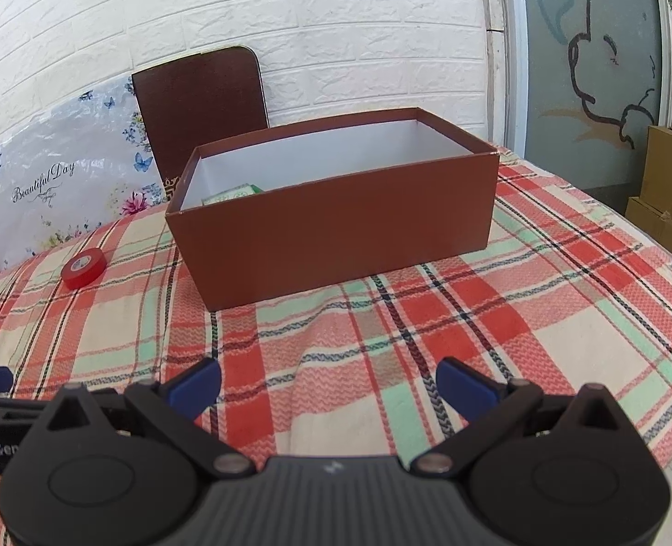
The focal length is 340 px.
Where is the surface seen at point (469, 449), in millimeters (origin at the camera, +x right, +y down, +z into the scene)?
(27, 35, 58)

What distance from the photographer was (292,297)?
28.5cm

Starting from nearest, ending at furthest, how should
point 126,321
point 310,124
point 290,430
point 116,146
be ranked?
point 290,430, point 126,321, point 310,124, point 116,146

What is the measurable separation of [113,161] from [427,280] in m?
0.511

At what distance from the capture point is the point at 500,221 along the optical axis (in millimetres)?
341

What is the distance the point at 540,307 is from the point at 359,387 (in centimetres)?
15.2

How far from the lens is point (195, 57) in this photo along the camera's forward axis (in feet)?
1.375

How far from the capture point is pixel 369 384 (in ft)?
0.644

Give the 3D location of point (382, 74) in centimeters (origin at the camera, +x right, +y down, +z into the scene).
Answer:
(8.2, -35.0, 52.9)

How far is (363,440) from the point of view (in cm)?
16.6

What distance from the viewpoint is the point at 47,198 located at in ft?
1.431

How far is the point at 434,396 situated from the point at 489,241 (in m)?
0.196

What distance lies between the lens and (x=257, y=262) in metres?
0.260

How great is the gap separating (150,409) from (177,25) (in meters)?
0.569

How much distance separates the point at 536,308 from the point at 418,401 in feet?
0.409

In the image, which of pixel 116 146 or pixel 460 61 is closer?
pixel 116 146

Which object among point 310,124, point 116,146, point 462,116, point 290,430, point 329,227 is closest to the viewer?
point 290,430

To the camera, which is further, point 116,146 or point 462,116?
point 462,116

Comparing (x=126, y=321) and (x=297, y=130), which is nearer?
(x=126, y=321)

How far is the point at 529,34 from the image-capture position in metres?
0.506

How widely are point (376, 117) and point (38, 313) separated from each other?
484mm

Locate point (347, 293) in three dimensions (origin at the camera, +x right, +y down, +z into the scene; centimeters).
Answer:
(0.9, 1.6, 27.3)

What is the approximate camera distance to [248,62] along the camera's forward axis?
447 millimetres
